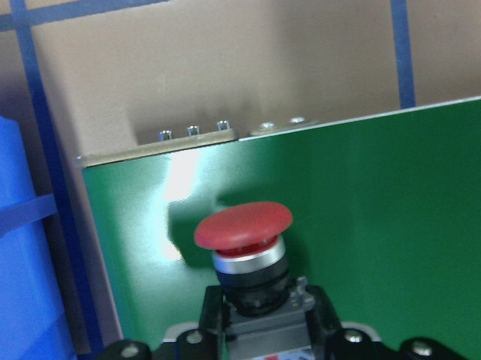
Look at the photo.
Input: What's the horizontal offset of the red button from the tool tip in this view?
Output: 1.2 cm to the left
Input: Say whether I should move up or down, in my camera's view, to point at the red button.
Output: up
